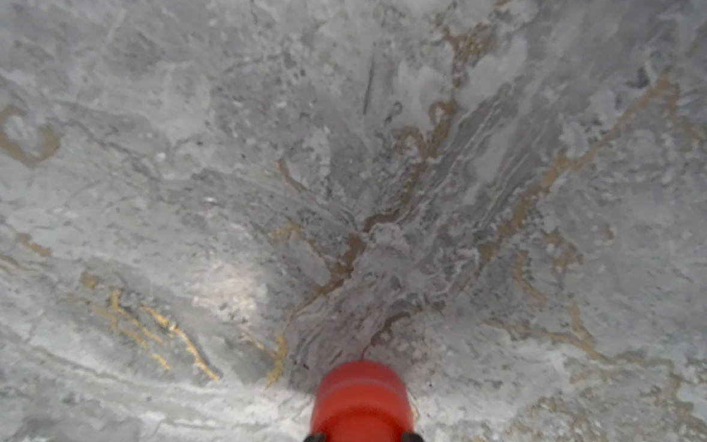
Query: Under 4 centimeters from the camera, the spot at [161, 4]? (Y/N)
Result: N
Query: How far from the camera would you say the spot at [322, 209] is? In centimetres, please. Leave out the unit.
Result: 9.5
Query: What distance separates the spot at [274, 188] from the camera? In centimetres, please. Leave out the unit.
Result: 9.4
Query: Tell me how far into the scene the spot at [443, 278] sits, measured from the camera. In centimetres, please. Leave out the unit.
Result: 10.0
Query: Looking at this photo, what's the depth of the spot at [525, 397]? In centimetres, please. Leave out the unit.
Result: 11.0
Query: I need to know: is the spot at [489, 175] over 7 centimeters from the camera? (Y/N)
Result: Y
